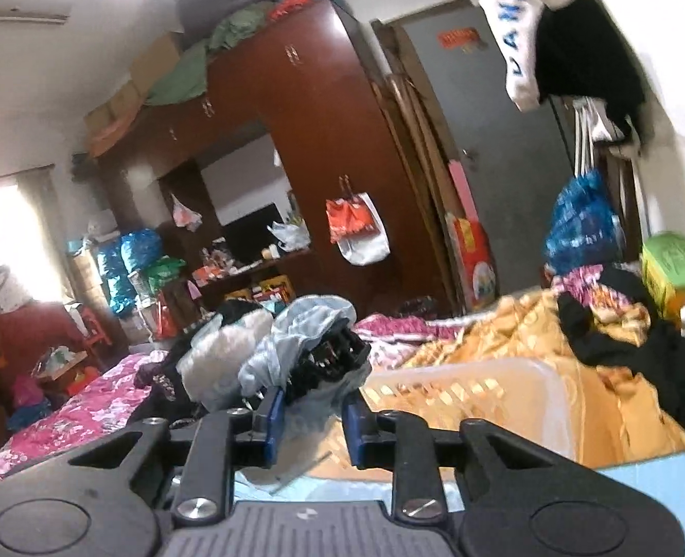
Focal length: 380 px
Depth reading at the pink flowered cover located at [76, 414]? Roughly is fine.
1.3 metres.
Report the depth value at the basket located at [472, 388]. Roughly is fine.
0.3 metres.
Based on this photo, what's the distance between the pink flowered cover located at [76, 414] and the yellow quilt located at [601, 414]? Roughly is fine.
1.9 metres.
